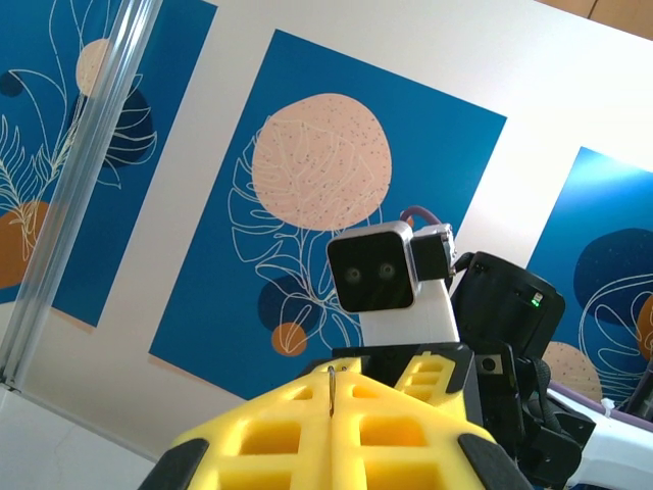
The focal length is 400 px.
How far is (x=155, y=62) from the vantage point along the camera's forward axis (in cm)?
70.8

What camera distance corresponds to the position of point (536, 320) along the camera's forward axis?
0.814 feet

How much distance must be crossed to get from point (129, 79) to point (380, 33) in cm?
44.5

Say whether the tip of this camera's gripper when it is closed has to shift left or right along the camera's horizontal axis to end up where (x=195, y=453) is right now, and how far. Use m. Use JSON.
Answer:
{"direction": "left", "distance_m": 0.021}

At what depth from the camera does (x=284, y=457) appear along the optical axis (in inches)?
2.36

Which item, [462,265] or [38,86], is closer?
[462,265]

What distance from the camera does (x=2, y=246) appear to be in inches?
25.19

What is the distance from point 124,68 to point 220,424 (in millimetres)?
785

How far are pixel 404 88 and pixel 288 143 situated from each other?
0.214 metres

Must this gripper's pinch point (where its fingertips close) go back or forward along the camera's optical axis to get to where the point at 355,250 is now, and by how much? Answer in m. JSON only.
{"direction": "forward", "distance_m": 0.110}

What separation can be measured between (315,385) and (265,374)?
2.162 feet

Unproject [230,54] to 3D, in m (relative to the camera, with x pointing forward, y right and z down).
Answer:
(0.693, -0.169, -0.329)

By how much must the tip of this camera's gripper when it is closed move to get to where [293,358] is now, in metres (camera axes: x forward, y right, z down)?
(0.603, -0.060, 0.164)

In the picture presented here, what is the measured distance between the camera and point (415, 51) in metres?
0.659

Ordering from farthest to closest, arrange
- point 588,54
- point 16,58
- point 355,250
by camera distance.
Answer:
point 588,54 → point 16,58 → point 355,250

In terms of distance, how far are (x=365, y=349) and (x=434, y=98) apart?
56.3 centimetres

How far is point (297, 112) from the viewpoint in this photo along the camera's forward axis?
683 millimetres

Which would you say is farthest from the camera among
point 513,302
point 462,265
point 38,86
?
point 38,86

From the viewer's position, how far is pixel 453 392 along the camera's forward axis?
13.9 centimetres

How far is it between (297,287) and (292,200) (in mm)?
149

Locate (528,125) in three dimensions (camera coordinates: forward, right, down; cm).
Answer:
(64.4, 32.5, -19.3)

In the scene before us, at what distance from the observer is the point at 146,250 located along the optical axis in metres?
0.721

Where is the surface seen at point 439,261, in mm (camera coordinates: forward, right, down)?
(195, 54, 8)

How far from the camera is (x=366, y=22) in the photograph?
666mm

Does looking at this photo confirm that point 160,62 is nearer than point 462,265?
No

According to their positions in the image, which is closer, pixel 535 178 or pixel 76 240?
pixel 535 178

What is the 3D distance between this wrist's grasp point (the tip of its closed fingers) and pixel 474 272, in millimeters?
197
